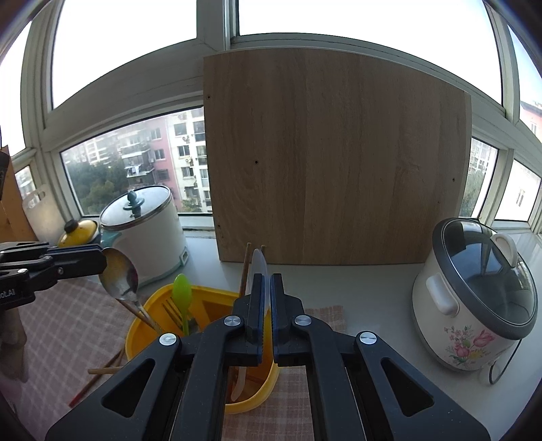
- camera distance difference the spot at pixel (272,267) vs the spot at pixel (373,310): 10.8 centimetres
- the spot at pixel (259,387) z distance from camera: 21.3 centimetres
- range the spot at pixel (145,130) to the spot at pixel (259,387): 58.3 centimetres
